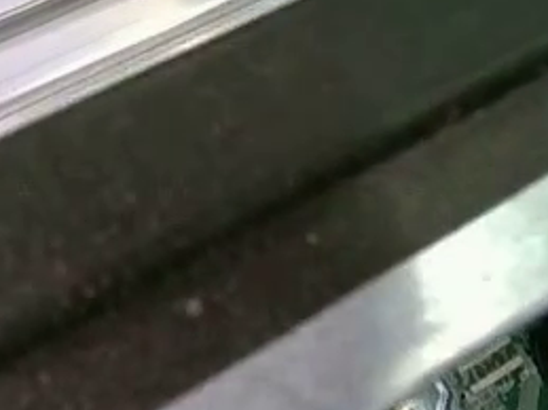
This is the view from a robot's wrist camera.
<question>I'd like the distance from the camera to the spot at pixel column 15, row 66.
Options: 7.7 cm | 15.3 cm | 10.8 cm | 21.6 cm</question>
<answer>21.6 cm</answer>
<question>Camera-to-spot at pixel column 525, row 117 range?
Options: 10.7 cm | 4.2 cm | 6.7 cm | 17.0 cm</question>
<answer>4.2 cm</answer>
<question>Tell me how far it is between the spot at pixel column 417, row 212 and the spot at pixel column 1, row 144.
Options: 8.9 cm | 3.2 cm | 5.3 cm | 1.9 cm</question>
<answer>1.9 cm</answer>
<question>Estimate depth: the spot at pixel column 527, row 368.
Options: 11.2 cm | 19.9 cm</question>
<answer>19.9 cm</answer>
